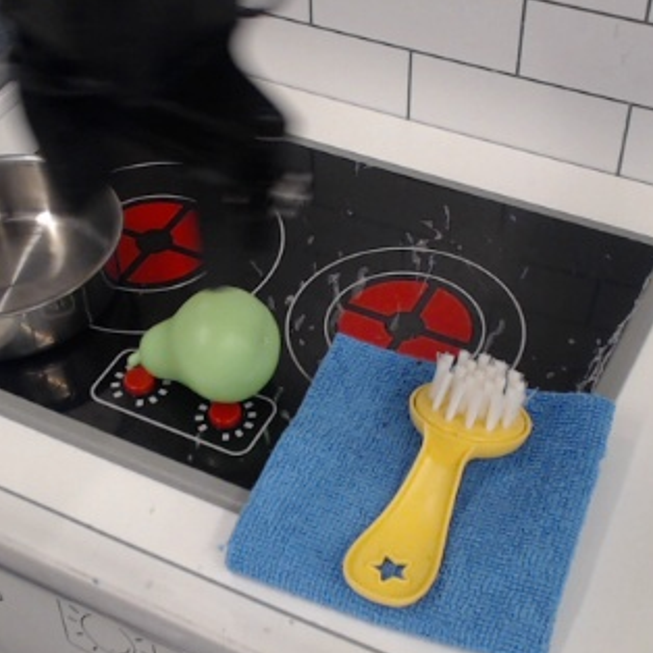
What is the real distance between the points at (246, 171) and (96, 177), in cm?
8.1
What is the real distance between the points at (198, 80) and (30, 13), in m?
0.059
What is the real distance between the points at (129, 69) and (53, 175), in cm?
6.7
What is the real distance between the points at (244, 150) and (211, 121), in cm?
1.3
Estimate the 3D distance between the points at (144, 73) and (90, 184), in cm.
7.9
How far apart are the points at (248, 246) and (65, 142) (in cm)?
6.5
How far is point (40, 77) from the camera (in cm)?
37.2
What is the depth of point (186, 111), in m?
0.339
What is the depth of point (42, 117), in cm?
37.5
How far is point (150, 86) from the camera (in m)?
0.341
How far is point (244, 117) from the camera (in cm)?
33.6
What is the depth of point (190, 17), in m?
0.342
